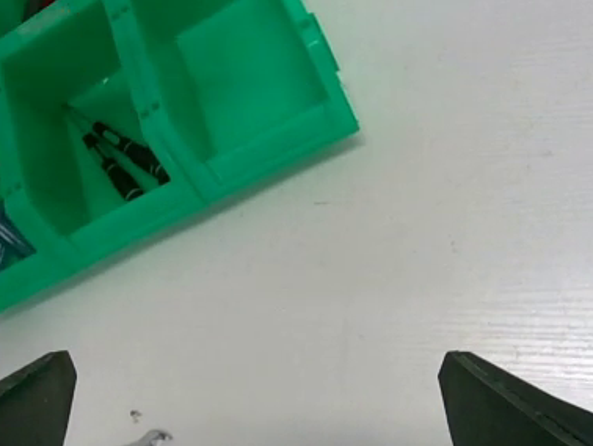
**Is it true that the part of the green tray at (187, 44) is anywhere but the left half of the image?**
No

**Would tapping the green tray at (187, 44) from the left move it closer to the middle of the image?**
Yes

